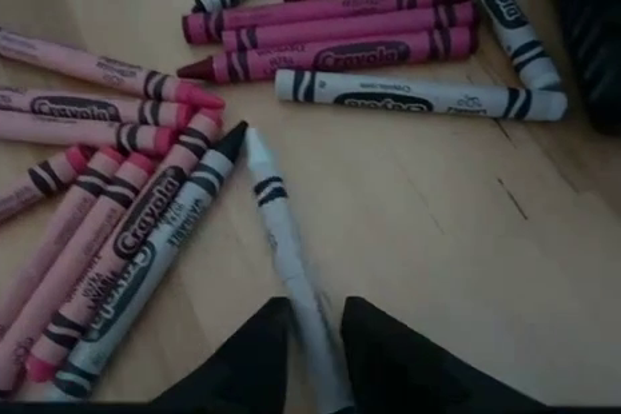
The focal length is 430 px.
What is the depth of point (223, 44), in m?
0.136
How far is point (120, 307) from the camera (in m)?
0.110
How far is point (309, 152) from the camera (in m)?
0.126
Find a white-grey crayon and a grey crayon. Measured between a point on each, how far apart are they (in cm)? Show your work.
White-grey crayon: at (310, 87), depth ≈ 12.7 cm
Grey crayon: at (512, 27), depth ≈ 13.0 cm
Difference in the image plane ≈ 6.4 cm
Depth difference = 13.0 - 12.7 = 0.3 cm
Total distance = √(difference in the image plane² + depth difference²) = √(6.4² + 0.3²) = 6.4 cm
